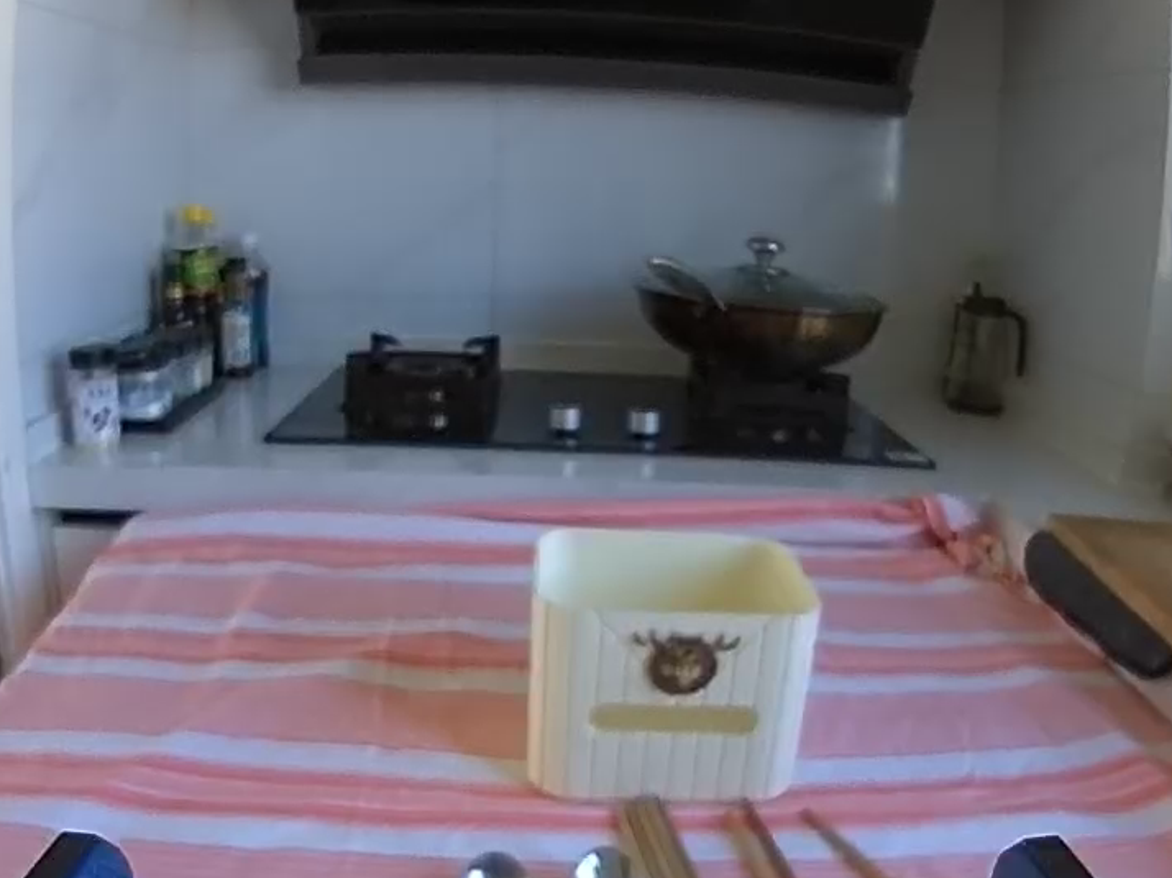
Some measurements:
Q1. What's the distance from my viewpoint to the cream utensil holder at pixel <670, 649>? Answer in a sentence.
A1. It's roughly 54.3 centimeters from the lens.

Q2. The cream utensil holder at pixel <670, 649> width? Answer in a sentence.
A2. My estimate is 15.6 centimeters.

